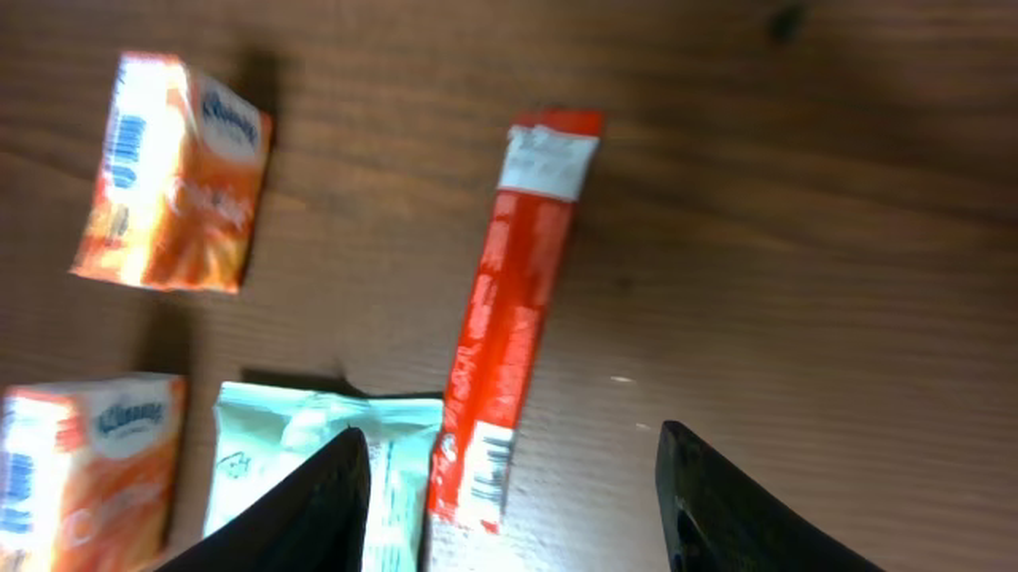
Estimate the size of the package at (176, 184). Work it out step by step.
Actual size ≈ 7.2 cm
Edge pixels: (153, 287), (202, 76)
Apparent size = sqrt((202 - 153)^2 + (287 - 76)^2) = 217 px
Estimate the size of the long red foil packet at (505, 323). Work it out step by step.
Actual size ≈ 15.7 cm
Edge pixels: (454, 522), (560, 111)
Apparent size = sqrt((560 - 454)^2 + (522 - 111)^2) = 424 px
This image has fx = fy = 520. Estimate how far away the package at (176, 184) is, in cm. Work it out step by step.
Depth = focal length * actual size / apparent size = 520 * 7.2 / 217 = 17.3 cm
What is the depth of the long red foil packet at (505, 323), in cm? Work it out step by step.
Depth = focal length * actual size / apparent size = 520 * 15.7 / 424 = 19.3 cm
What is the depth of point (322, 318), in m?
0.204
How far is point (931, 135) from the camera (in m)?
0.179
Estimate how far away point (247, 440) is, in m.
0.184
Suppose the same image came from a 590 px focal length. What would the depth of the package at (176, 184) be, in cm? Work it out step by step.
Depth = focal length * actual size / apparent size = 590 * 7.2 / 217 = 19.6 cm
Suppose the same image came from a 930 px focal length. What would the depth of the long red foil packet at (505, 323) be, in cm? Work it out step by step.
Depth = focal length * actual size / apparent size = 930 * 15.7 / 424 = 34.4 cm
